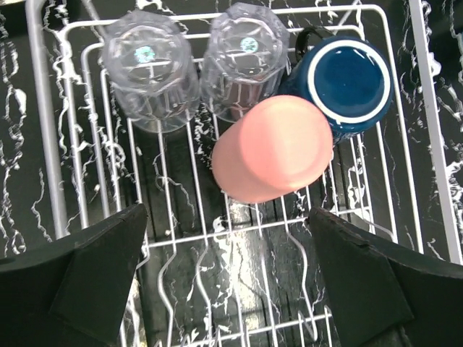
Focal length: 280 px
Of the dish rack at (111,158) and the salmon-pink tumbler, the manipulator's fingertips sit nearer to the salmon-pink tumbler.
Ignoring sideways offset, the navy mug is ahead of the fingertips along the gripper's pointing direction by 13.1 cm.
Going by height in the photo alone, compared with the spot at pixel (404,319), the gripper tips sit higher.
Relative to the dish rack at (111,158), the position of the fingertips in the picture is lower.
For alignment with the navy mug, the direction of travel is right.
